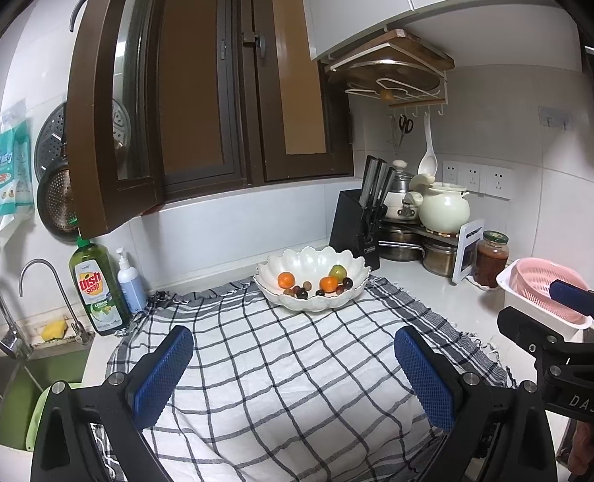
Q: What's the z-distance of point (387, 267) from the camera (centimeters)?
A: The depth is 71.7 cm.
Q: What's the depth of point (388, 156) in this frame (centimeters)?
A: 81.1 cm.
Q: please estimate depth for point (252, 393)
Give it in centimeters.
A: Roughly 32.1 cm.
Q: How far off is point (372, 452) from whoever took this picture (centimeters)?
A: About 20.8 cm.
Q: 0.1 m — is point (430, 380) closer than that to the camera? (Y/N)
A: Y
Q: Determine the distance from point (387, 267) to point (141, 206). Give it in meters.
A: Around 0.683 m, point to point.
